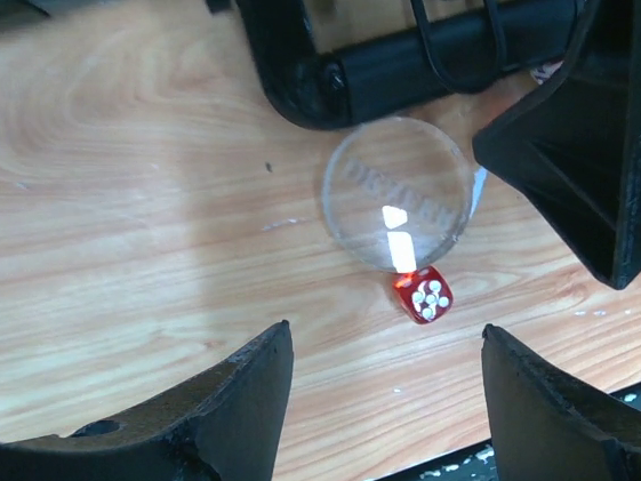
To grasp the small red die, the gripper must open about 2.0 centimeters.
